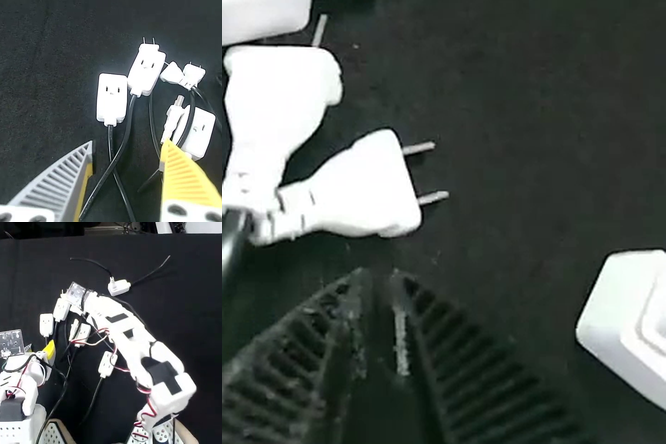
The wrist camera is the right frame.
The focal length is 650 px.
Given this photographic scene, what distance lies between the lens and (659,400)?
180 mm

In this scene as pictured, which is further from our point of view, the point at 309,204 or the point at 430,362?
the point at 309,204

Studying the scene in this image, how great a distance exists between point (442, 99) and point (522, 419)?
96mm

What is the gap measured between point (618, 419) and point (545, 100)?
90mm

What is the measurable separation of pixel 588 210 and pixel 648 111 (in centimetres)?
3.9

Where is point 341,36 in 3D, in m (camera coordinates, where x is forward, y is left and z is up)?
(0.155, 0.025, 0.045)

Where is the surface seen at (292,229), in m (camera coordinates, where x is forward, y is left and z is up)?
(0.132, 0.031, -0.001)

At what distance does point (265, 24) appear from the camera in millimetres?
130

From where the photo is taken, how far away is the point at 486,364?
102 mm

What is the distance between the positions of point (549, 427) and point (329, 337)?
0.04 metres

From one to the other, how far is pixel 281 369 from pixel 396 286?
0.094 ft

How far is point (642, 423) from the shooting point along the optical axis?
186 mm

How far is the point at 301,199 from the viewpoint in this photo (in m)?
0.13

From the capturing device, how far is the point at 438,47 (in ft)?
0.55

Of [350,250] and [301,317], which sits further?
[350,250]

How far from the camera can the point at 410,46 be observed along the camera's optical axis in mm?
163

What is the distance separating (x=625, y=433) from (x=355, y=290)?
0.10 metres

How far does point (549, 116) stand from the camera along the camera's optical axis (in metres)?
0.18

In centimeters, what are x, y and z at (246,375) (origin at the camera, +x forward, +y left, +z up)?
(9.7, 3.0, -2.3)

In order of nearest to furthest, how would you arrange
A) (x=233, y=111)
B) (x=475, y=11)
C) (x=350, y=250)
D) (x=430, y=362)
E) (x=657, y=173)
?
(x=430, y=362)
(x=233, y=111)
(x=350, y=250)
(x=475, y=11)
(x=657, y=173)

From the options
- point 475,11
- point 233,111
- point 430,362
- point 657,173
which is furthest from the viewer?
point 657,173

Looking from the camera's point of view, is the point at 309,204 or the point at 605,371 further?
the point at 605,371

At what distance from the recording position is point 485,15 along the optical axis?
174mm
